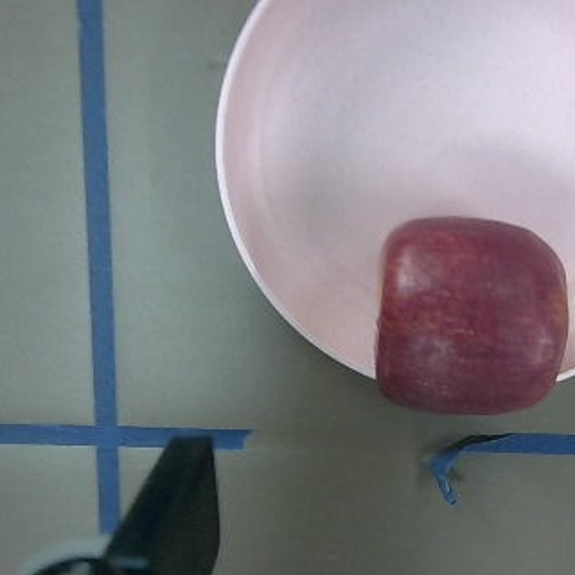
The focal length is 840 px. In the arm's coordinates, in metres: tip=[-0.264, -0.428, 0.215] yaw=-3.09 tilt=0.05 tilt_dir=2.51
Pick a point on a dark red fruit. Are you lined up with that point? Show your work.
Dark red fruit: at (475, 304)
Spot straight below the gripper: (433, 286)
Error right in the image ≈ 0.014 m
Error up in the image ≈ -0.007 m
Image right, in the arm's axes = (cos(yaw), sin(yaw)) = (cos(-3.09), sin(-3.09)) = (-0.999, -0.052)
Image up, in the arm's axes = (-sin(yaw), cos(yaw)) = (0.052, -0.999)
Move = error right × image right + error up × image up = 0.014 × (-0.999, -0.052) + (-0.007) × (0.052, -0.999) = (-0.014, 0.006) m
New position = tip + move = (-0.264, -0.428) + (-0.014, 0.006) = (-0.278, -0.422) m
Distance to move = √((-0.014)² + 0.006²) = 0.015 m
Lined up (within 0.02 m)? 0.015 < 0.02, so yes
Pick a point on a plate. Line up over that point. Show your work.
Plate: at (480, 49)
Spot straight below the gripper: (433, 286)
Error right in the image ≈ 0.022 m
Error up in the image ≈ 0.077 m
Image right, in the arm's axes = (cos(yaw), sin(yaw)) = (cos(-3.09), sin(-3.09)) = (-0.999, -0.052)
Image up, in the arm's axes = (-sin(yaw), cos(yaw)) = (0.052, -0.999)
Move = error right × image right + error up × image up = 0.022 × (-0.999, -0.052) + 0.077 × (0.052, -0.999) = (-0.018, -0.078) m
New position = tip + move = (-0.264, -0.428) + (-0.018, -0.078) = (-0.282, -0.506) m
Distance to move = √((-0.018)² + (-0.078)²) = 0.080 m
Lined up before the move (within 0.02 m)? 0.080 ≥ 0.02, so no
